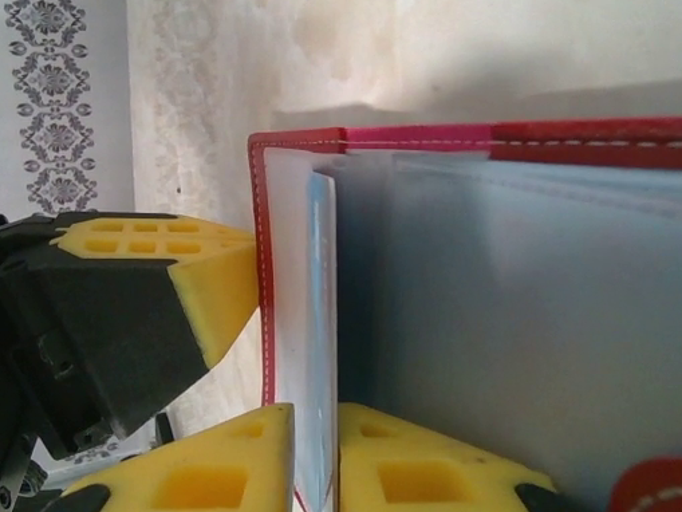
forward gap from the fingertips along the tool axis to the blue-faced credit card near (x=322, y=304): 12 millimetres
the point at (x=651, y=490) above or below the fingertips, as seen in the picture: Below
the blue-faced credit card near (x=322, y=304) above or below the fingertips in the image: Above
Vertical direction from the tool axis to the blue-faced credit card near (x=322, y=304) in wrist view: Up
